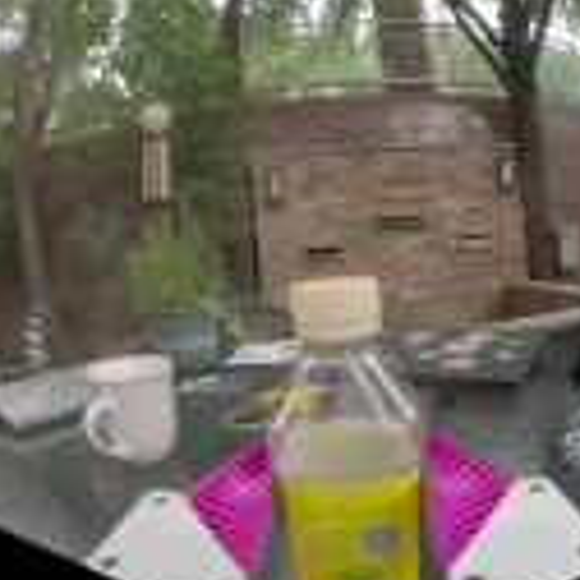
Operator: camera to pixel (568, 241) distance pls
Use meters. Number only.
Robot: 3.48
Operator: is pixel (163, 204) nearer to camera compared to pixel (471, 255)
Reply YES or NO.
Robot: YES.
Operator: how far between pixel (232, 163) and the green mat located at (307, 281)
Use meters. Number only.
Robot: Not in this picture.
Operator: How far back from the lens is the brick wall located at (384, 209)? Use meters. Number only.
Robot: 3.53
